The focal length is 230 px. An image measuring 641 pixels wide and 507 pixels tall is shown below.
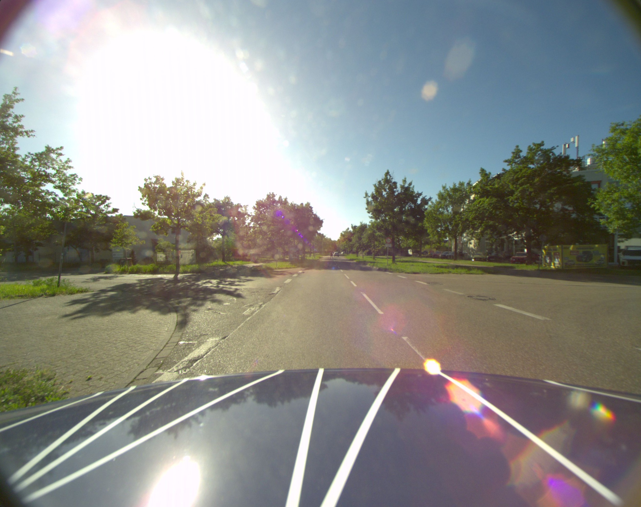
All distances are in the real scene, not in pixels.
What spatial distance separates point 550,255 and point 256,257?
31616mm

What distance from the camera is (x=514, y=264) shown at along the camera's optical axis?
24474 millimetres

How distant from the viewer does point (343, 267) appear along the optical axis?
23.2m

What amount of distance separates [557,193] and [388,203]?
12927 mm

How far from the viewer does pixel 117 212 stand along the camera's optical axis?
31.2 metres

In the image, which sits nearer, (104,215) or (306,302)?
(306,302)

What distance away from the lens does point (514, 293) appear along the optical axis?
8.92 meters

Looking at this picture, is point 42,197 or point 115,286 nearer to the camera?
point 42,197

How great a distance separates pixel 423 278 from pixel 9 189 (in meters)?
21.4

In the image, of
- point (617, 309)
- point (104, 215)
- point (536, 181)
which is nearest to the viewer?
point (617, 309)

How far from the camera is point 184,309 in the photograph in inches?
279

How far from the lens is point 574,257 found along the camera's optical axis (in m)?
16.4

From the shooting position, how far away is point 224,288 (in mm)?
10885

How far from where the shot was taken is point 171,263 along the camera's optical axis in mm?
23234

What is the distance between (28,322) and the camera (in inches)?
222

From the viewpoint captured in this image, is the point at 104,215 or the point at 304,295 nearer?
the point at 304,295

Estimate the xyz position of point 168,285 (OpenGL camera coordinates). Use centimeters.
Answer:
(-811, -157, -1188)

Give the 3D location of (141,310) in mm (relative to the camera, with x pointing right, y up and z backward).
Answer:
(-5562, -1674, -6949)

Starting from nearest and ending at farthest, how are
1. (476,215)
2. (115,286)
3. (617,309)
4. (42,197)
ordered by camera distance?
(617,309), (42,197), (115,286), (476,215)

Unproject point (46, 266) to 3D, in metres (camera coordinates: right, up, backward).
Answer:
(-34.10, -1.35, -27.94)

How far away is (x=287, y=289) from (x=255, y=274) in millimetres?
7844

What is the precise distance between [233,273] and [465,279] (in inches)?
674

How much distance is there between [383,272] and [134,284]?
16.8 meters
